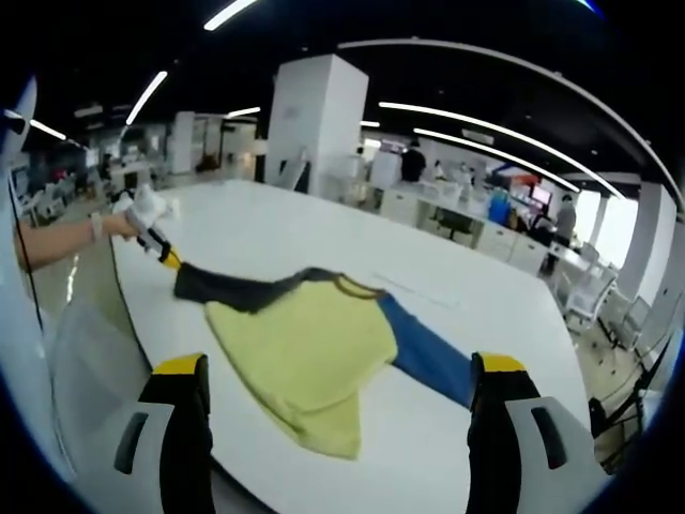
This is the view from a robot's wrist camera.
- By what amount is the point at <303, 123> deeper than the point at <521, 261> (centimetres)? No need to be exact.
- 88cm.
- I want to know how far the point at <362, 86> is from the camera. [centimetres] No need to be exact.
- 281cm.
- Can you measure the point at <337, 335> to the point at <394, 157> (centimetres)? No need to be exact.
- 244cm.
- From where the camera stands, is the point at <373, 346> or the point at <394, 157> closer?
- The point at <373, 346>.
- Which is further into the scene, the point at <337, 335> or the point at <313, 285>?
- The point at <313, 285>.
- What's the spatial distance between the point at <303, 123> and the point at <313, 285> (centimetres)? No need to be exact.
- 288cm.
